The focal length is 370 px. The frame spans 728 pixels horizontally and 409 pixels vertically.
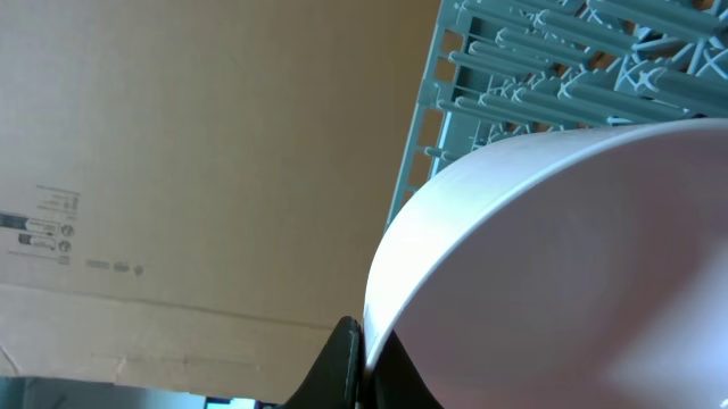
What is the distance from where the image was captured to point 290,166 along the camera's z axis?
22.47 inches

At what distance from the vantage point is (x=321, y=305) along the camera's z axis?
24.36 inches

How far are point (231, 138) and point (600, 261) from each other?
0.526 metres

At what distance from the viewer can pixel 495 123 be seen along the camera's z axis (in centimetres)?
43.6

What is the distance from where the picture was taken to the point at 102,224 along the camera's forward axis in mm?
546

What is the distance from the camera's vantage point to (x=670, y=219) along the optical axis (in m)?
0.107

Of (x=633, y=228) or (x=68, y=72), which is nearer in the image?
(x=633, y=228)

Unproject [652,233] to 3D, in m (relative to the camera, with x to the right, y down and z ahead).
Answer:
(0.087, 0.008, 0.111)

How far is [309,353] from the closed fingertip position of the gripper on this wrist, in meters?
0.587

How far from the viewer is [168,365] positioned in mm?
599

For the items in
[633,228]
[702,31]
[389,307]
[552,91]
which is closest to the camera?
[389,307]

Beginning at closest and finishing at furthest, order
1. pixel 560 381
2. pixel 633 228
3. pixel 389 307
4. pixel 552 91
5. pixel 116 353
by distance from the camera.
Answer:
pixel 389 307 < pixel 633 228 < pixel 560 381 < pixel 552 91 < pixel 116 353

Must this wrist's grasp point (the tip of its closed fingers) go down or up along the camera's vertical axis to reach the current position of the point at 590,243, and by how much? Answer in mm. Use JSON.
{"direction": "up", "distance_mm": 22}

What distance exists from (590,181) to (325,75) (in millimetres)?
504

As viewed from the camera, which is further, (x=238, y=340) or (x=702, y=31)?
(x=238, y=340)

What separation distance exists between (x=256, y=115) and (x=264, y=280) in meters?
0.259

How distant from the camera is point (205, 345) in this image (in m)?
0.602

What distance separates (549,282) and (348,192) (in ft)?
1.567

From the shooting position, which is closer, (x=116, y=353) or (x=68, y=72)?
(x=68, y=72)

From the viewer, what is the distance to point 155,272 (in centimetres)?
56.9

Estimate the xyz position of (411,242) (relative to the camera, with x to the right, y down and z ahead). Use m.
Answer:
(0.011, 0.008, 0.085)

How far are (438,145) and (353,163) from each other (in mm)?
156

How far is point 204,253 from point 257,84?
0.893 ft

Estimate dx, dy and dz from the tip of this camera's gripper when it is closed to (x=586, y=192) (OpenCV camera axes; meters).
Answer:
(0.065, -0.037, 0.010)

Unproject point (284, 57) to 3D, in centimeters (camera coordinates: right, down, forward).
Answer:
(-11.8, -21.8, 54.1)

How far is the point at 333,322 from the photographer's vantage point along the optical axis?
2.059ft

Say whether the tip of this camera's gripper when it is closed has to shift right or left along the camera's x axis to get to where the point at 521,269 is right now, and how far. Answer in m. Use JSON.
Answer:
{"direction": "right", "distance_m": 0.052}
